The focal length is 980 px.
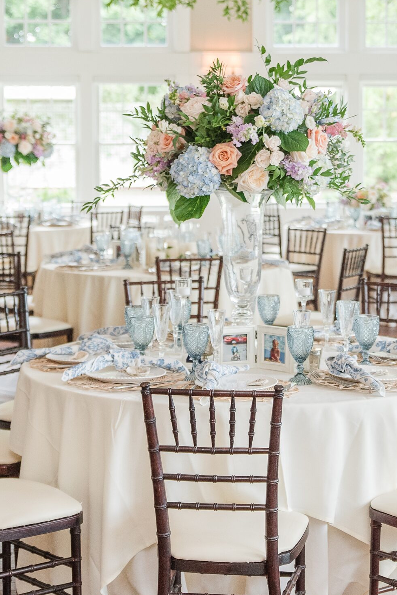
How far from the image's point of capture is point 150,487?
315 centimetres

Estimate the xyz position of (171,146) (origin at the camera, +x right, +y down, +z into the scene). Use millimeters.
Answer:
(-103, -571, 3690)

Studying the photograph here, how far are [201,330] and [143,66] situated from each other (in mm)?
8838

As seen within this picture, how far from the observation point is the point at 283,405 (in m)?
3.12

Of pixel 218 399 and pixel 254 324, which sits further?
pixel 254 324

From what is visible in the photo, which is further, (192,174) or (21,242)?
(21,242)

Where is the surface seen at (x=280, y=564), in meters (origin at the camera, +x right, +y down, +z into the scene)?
(0.23, 0.75, 2.81)

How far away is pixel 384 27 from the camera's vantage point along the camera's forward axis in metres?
11.9

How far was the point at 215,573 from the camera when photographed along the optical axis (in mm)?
2742

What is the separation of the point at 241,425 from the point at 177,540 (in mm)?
439

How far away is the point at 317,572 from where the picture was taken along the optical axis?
3270mm

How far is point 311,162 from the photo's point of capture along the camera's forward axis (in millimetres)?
3685

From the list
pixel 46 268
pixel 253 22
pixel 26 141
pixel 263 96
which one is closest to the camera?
pixel 263 96

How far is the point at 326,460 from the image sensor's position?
123 inches

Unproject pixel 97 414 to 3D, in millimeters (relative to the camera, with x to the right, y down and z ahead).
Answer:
(-322, 374, 3187)

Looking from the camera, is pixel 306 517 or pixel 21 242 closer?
pixel 306 517

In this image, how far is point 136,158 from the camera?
3921 millimetres

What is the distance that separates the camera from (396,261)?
8.88 metres

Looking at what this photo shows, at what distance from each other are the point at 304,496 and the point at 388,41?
9.81m

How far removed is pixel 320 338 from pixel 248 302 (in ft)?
1.08

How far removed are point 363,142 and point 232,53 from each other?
7717mm

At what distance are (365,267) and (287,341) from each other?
18.5 ft

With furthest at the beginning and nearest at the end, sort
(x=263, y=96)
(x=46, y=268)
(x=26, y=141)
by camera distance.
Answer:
(x=26, y=141)
(x=46, y=268)
(x=263, y=96)
